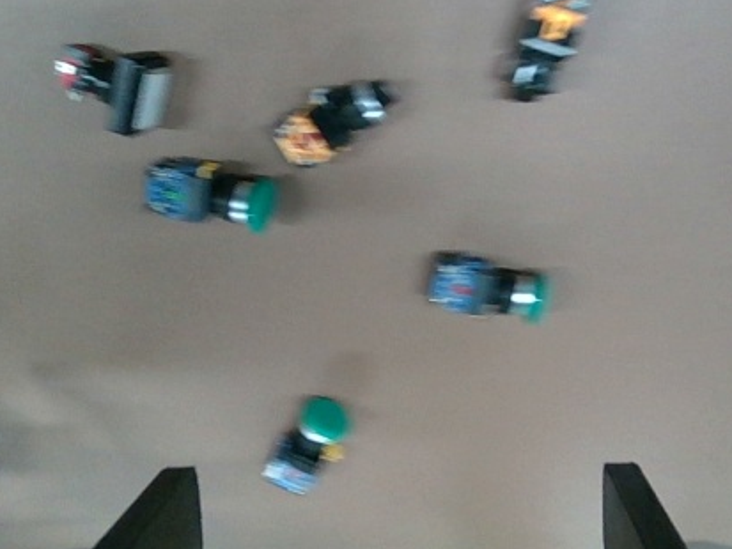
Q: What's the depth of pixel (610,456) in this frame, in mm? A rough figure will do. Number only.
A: 554
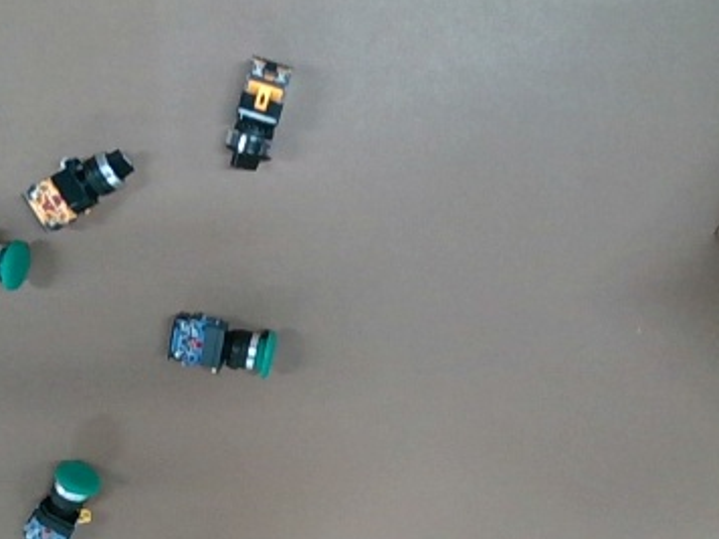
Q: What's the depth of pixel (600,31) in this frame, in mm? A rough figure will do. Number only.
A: 585
